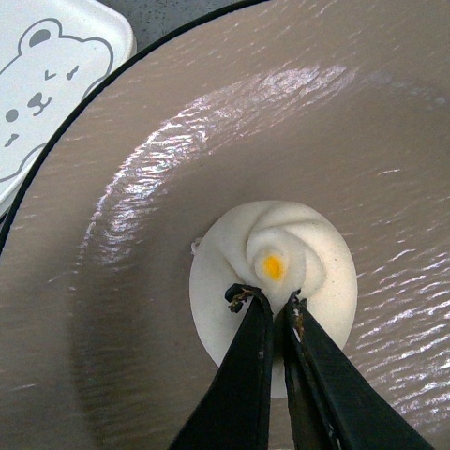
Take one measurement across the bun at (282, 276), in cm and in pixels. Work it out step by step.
Real size ≈ 5.3 cm
Edge pixels: (189, 290), (354, 267)
Size in the image = √((354 - 189)² + (290 - 267)²) = 167 px
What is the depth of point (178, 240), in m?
0.154
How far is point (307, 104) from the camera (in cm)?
14.9
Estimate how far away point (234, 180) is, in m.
0.156
